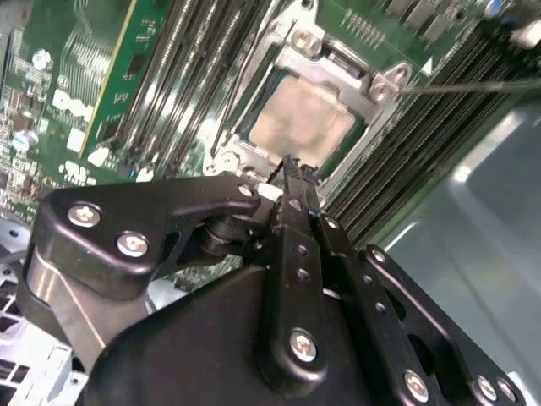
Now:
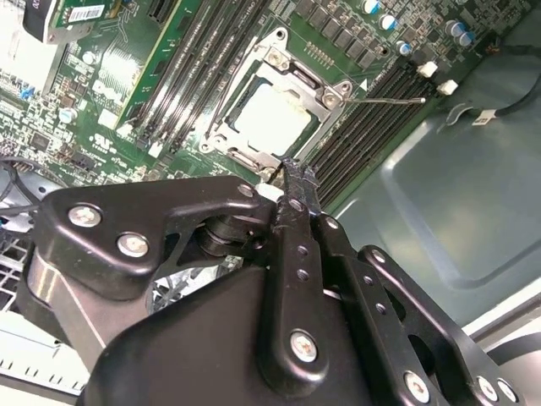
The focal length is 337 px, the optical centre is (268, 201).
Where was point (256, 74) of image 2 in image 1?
[275, 64]
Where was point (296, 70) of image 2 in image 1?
[332, 53]
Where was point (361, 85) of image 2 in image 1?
[423, 68]
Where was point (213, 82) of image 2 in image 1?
[215, 80]
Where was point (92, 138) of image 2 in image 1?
[62, 168]
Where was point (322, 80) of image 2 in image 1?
[369, 65]
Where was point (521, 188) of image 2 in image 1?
out of view
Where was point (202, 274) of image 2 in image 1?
hidden
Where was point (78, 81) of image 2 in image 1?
[32, 94]
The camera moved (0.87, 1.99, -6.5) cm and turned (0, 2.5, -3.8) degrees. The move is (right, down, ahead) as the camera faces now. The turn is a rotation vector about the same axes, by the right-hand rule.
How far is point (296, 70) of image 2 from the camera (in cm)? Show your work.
Same point in image 1: (332, 53)
Lens distortion: small
Corrected for the turn = (332, 53) rotated by (0, -2.5, 3.8) degrees = (326, 58)
Disparity in x = 326 - 296 = 30 px
Pixels from centre = 326 - 268 = 58 px
Depth = (focal length · move right - pixels from centre · move ahead) / disparity = (337 · 0.87 - 58 · (-6.5)) / 30 = (293.19 - (-377)) / 30 = 670.19 / 30 = 22.3 cm
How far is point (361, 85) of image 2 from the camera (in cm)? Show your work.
Same point in image 1: (423, 68)
Lens distortion: small
Corrected for the turn = (423, 68) rotated by (0, -2.5, 3.8) degrees = (414, 80)
Disparity in x = 414 - 361 = 53 px
Pixels from centre = 414 - 268 = 146 px
Depth = (focal length · move right - pixels from centre · move ahead) / disparity = (337 · 0.87 - 146 · (-6.5)) / 53 = (293.19 - (-949)) / 53 = 1242.19 / 53 = 23.4 cm
